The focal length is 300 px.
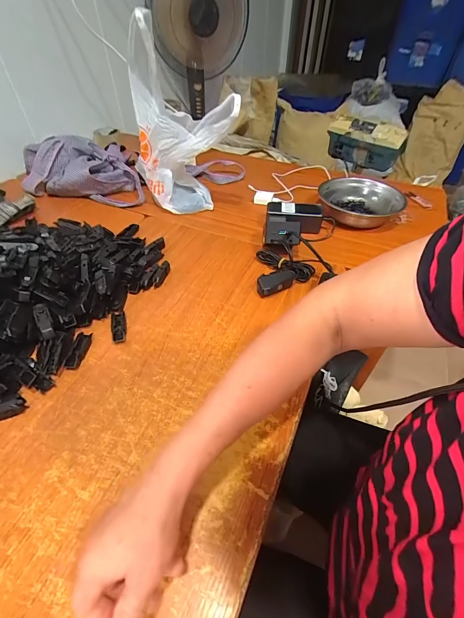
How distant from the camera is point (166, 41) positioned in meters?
1.221

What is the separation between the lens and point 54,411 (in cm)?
40.2

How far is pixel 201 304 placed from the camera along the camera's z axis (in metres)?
0.540

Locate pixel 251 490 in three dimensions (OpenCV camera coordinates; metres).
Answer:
(0.022, 0.208, 0.339)

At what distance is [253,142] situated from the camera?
1.164 meters

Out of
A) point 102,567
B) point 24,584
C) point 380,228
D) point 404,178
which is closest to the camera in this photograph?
point 102,567

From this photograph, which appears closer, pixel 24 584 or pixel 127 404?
pixel 24 584

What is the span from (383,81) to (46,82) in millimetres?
1663

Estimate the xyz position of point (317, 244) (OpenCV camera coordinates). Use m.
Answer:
(0.192, -0.145, 0.664)

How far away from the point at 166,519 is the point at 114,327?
0.326m

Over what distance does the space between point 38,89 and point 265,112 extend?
947 millimetres

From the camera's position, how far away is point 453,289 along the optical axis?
7.90 inches

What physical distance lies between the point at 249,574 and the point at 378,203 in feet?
2.561

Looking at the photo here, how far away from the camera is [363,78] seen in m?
1.720

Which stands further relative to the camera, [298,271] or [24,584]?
[298,271]

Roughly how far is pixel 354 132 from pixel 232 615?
4.089 ft

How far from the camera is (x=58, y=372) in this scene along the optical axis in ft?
1.451

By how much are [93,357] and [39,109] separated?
1.074 metres

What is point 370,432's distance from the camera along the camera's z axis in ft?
1.668

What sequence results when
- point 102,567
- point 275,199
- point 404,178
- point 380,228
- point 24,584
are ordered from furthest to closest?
point 404,178
point 275,199
point 380,228
point 24,584
point 102,567

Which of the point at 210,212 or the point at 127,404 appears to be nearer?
the point at 127,404

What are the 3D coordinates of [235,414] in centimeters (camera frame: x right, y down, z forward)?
(0.3, 9.6, 27.0)

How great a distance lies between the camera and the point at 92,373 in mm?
443
